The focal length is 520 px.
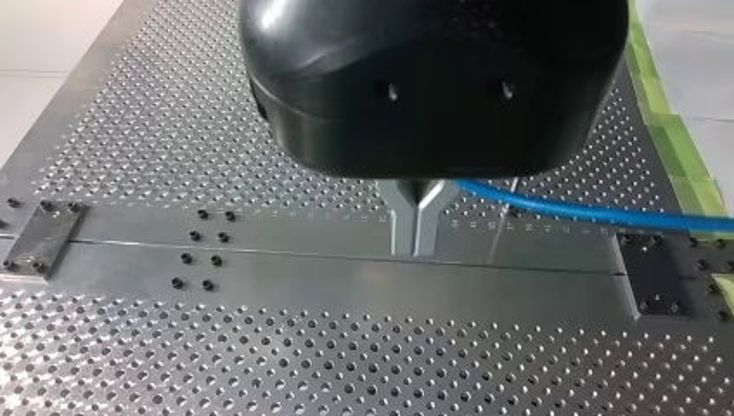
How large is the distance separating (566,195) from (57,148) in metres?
0.611

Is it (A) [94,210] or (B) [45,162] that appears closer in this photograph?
(A) [94,210]

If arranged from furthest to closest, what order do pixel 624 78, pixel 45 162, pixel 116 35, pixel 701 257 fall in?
pixel 116 35 > pixel 624 78 > pixel 45 162 > pixel 701 257

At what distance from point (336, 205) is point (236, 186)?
12.0 cm

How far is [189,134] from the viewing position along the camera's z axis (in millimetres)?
663

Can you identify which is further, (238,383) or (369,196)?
(369,196)

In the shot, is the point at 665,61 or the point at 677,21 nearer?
the point at 665,61

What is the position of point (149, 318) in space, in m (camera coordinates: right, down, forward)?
(-0.210, 0.088, 0.496)

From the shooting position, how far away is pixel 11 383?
45.3 cm

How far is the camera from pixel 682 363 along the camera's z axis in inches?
18.73

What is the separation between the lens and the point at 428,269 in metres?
0.536

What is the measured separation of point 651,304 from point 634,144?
240 mm

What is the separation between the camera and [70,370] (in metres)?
0.463

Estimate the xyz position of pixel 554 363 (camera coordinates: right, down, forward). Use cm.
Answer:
(16.3, 12.4, 47.4)

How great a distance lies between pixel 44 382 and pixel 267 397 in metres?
0.194

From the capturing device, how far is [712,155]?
25.61 inches

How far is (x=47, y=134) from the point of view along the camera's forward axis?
65.9cm

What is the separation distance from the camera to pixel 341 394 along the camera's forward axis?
45.2 centimetres

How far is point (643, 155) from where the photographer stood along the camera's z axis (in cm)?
64.9

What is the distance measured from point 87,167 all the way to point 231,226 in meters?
0.203

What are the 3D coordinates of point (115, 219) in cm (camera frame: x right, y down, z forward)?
(-27.9, -0.5, 57.2)

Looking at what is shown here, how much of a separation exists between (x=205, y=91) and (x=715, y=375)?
26.40 inches

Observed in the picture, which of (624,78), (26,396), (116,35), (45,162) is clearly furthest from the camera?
(116,35)
